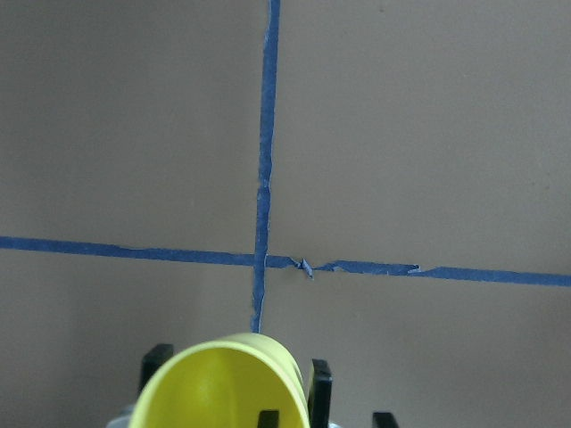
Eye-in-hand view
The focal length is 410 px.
Of the spot at (312, 256) and the spot at (318, 374), the one farther from the camera is the spot at (312, 256).
The distance between the lens and the spot at (271, 135) is thirty centimetres.
The 3D distance between the spot at (271, 135) and the spot at (91, 314) comes to twenty centimetres.
Measured point to point, the spot at (318, 374) and the spot at (439, 296) are nineteen centimetres apart.
